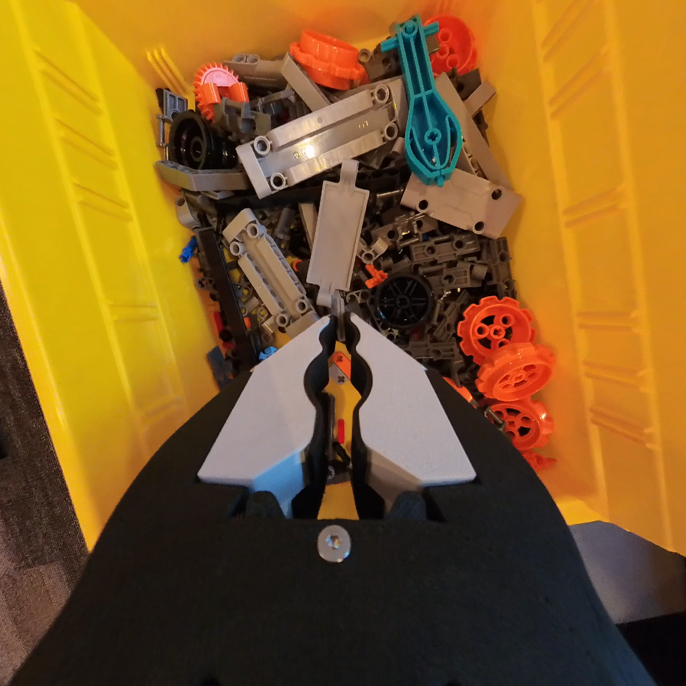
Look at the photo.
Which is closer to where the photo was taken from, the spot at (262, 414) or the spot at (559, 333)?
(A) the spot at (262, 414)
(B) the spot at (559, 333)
A
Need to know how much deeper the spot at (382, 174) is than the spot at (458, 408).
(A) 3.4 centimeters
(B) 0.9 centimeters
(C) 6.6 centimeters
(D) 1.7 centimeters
C
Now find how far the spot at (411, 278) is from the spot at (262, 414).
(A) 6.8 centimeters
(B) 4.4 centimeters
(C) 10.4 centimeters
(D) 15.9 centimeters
C
